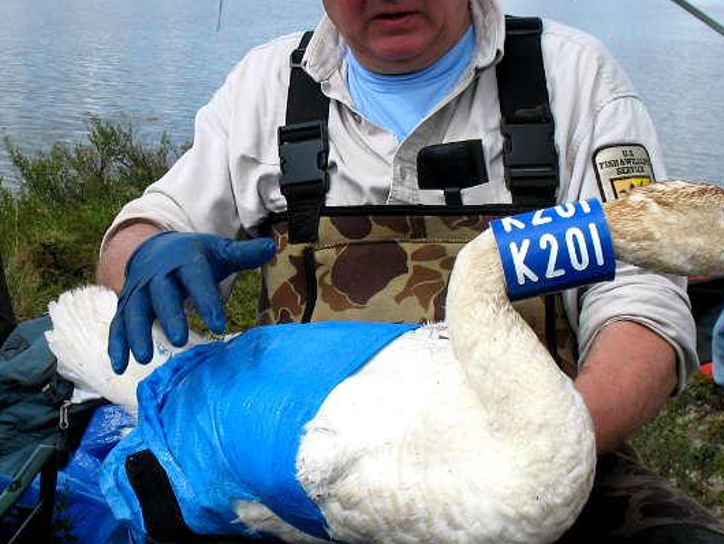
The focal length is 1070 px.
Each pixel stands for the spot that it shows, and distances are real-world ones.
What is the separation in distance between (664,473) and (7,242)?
14.0 ft

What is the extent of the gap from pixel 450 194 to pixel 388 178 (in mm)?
176

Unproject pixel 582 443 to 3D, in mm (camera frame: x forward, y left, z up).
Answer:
(2060, -413, -323)

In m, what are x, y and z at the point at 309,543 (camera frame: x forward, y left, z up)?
(2.30, 0.11, -0.58)

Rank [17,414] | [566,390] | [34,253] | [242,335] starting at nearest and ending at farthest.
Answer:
[566,390], [242,335], [17,414], [34,253]

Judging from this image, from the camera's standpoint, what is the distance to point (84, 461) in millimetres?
3789

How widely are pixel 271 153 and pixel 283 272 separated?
360 millimetres

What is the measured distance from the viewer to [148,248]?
262cm

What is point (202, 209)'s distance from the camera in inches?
118

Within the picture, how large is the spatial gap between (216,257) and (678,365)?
1146 mm

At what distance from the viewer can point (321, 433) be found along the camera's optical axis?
6.91 ft

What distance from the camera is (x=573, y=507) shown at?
2049 mm

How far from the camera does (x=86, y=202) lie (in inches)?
315

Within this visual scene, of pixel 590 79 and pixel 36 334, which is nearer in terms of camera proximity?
pixel 590 79

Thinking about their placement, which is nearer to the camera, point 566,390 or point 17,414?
point 566,390

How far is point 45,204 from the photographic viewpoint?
26.1 ft

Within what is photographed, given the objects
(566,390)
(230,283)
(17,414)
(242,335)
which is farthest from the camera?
(17,414)

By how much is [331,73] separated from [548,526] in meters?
1.45

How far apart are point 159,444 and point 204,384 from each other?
18 centimetres

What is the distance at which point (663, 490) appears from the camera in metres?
2.52

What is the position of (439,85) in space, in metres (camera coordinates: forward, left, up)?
(2.91, -0.21, 0.50)

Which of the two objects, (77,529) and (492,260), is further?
(77,529)

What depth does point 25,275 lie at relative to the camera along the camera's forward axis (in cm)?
598
